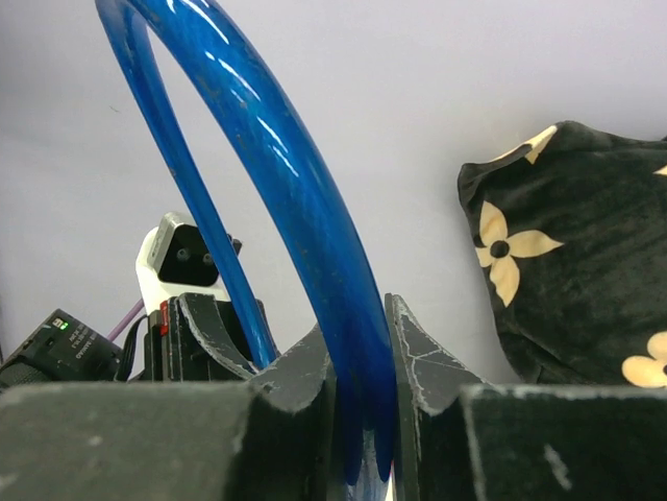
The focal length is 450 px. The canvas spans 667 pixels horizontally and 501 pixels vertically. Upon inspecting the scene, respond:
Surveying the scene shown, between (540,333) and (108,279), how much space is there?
0.589 m

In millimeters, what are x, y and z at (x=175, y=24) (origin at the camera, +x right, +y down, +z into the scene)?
(-26, -37, 76)

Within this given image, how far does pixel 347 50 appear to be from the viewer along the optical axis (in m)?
0.541

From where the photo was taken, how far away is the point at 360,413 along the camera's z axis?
9.2 cm

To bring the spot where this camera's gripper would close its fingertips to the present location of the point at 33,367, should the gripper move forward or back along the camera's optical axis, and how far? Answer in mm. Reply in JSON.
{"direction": "forward", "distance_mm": 138}

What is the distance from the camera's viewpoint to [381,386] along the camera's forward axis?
3.60 inches

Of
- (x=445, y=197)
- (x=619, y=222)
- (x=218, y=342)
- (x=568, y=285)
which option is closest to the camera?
(x=218, y=342)

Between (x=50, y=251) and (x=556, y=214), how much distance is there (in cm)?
65.2

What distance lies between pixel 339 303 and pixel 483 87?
1.852 ft

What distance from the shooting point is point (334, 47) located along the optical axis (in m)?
0.538

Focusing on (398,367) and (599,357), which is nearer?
(398,367)

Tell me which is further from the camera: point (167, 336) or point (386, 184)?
point (386, 184)

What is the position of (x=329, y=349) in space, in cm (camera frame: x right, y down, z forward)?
(0.0, 1.9, 8.9)

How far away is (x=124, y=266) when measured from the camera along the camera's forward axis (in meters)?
0.631

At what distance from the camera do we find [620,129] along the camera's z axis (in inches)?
23.63

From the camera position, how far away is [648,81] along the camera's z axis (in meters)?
0.575

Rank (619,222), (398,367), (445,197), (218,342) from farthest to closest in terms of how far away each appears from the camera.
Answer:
(445,197), (619,222), (218,342), (398,367)

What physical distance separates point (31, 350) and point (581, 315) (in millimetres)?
556

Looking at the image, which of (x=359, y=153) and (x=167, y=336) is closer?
(x=167, y=336)

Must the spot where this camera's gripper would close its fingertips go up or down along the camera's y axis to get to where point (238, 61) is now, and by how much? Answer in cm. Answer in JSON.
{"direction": "up", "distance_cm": 4.9}

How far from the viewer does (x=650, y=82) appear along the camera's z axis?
22.68 inches

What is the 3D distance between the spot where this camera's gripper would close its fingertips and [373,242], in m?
0.505

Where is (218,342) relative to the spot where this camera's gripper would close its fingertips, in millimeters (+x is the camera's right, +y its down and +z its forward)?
(-76, 34, 110)

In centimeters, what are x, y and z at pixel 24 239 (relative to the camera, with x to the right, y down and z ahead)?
(-38.8, -1.4, 60.4)

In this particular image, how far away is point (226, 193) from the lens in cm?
60.1

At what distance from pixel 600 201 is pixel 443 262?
233 millimetres

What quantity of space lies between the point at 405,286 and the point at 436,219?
0.377 ft
